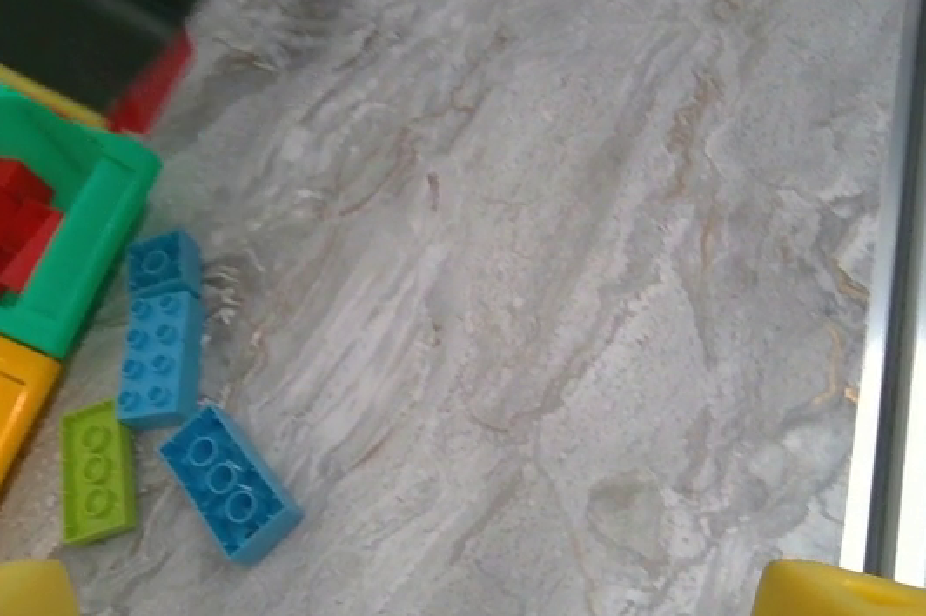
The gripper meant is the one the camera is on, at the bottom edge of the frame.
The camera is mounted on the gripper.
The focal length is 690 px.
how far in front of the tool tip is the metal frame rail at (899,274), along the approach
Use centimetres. Approx. 19.4 cm.
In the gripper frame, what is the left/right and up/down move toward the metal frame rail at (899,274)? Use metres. Right 0.198 m, down 0.021 m.
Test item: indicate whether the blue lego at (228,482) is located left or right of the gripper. Left.
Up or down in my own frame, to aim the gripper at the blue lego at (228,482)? Down.
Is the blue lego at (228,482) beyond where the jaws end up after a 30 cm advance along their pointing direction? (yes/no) No.
